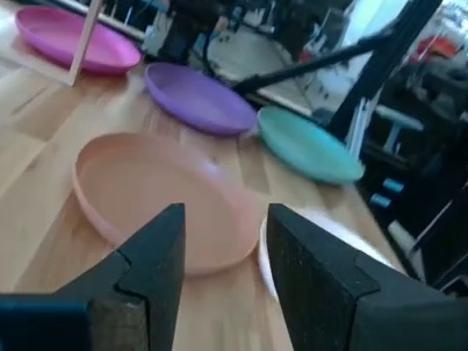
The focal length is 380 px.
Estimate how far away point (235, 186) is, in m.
0.43
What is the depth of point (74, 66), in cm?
49.1
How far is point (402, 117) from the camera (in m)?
1.94
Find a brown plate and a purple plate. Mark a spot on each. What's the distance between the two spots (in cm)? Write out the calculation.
Brown plate: at (139, 174), depth ~ 39.6 cm
Purple plate: at (193, 98), depth ~ 64.2 cm
Offset across the image ~ 12.9 cm
Depth offset = 64.2 - 39.6 = 24.6 cm
Distance = sqrt(offset across the image**2 + depth offset**2) = sqrt(12.9**2 + 24.6**2) = 27.8 cm
